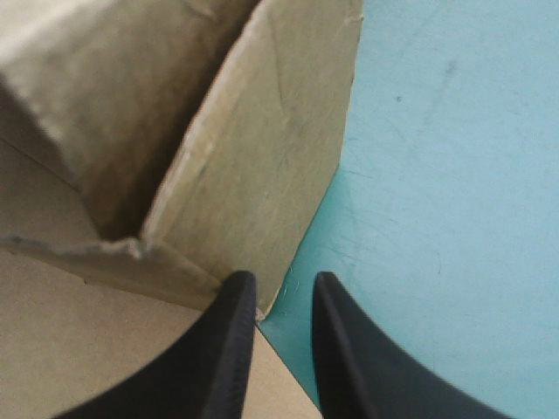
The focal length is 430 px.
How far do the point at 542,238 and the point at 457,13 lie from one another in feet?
0.485

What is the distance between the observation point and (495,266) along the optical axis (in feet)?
0.761

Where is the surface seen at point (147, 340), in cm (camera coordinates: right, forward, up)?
(-7.2, 23.9, -8.3)

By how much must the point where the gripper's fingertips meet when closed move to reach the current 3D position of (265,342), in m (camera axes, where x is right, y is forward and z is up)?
(-0.008, 0.110, -0.050)

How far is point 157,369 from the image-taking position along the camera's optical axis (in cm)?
7.3

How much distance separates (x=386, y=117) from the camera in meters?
0.263

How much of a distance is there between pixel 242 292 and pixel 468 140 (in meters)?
0.199

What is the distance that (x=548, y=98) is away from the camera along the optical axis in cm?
25.5

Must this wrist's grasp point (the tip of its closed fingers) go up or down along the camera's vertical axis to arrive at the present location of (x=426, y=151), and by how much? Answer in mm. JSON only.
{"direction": "up", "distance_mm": 54}

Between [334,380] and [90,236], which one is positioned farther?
[90,236]

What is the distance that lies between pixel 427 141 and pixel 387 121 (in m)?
0.026

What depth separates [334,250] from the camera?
243mm

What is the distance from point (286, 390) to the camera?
0.224 meters

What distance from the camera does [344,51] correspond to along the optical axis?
14.3 cm

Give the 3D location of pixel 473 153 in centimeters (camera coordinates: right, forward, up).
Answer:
(11.2, 25.0, 2.1)

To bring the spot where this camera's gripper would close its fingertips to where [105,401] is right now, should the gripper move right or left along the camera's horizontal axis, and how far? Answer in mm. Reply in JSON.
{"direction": "left", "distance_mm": 26}

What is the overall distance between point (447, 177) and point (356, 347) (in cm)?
19.0

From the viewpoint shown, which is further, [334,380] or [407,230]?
[407,230]

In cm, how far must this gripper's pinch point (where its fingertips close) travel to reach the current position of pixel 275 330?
12.1

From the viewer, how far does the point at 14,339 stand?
24.7 centimetres

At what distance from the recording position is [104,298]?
248mm

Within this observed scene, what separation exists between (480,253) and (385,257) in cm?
5.0

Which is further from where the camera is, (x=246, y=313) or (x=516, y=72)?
(x=516, y=72)

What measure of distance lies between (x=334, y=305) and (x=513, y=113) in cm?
21.3

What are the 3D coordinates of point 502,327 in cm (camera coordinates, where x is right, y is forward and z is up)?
(11.5, 22.4, -7.1)
